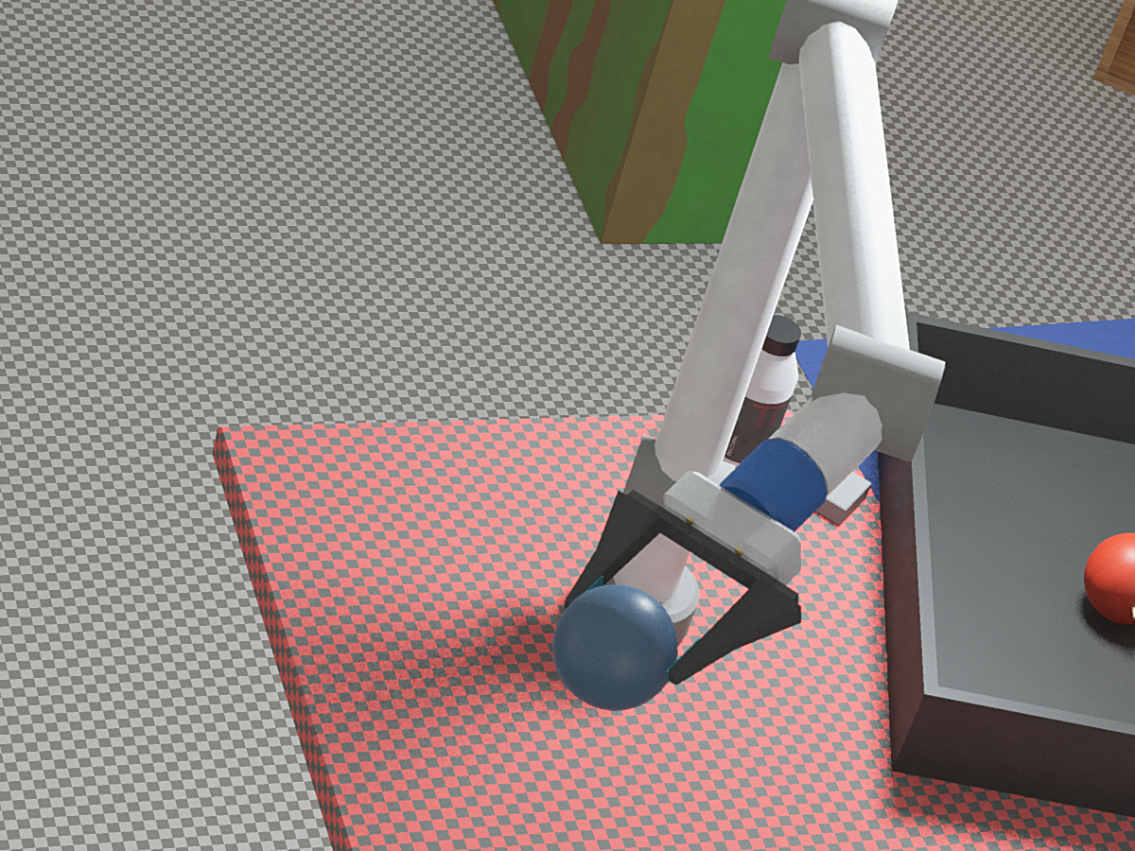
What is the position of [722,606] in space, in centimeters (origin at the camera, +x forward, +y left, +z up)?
(235.8, -10.7, -12.5)

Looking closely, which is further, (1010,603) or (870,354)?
(1010,603)

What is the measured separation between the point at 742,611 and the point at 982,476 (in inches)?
29.28

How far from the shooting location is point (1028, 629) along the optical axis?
2407 millimetres

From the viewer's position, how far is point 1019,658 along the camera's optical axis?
2.38 m

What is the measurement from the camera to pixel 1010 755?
2.26 m

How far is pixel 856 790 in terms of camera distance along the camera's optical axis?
225.5 cm

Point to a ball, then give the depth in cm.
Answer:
(615, 647), 177.8 cm

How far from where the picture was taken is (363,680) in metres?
2.23

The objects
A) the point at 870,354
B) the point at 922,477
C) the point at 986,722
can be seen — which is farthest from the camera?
the point at 922,477

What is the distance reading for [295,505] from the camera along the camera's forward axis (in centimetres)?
233.6

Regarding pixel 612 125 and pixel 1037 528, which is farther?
pixel 612 125

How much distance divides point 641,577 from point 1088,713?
33.4 centimetres

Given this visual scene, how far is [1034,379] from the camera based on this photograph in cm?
255.5

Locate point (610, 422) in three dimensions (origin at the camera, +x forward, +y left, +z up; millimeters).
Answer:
(2478, -31, 2)

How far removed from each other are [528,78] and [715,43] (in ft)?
1.38

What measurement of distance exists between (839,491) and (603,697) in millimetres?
692

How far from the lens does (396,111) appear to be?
13.137ft
